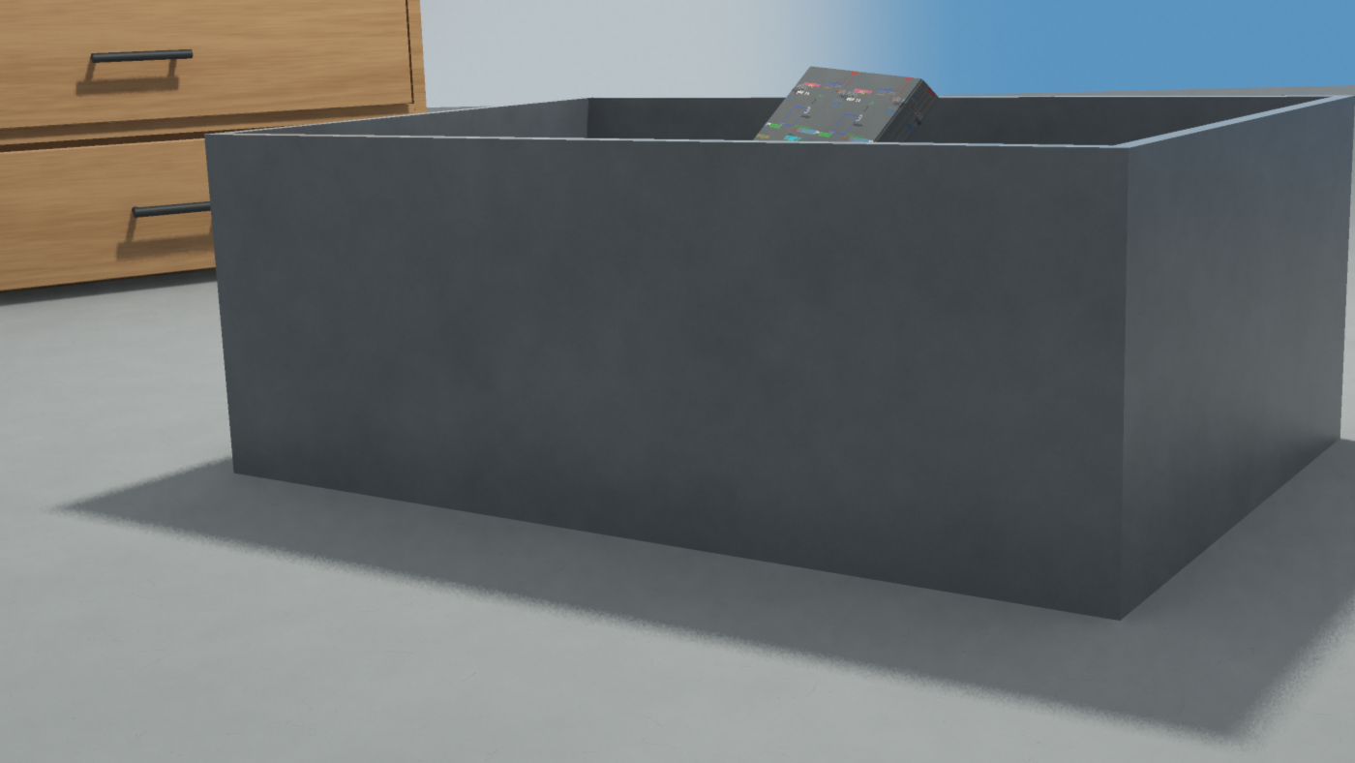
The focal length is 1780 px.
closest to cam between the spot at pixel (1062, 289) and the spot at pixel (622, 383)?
the spot at pixel (1062, 289)
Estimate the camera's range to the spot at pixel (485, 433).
103.4 centimetres
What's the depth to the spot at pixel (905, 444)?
87.9 centimetres
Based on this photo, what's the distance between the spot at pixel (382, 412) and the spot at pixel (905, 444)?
35.2 centimetres
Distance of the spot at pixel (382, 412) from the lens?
107.7 centimetres
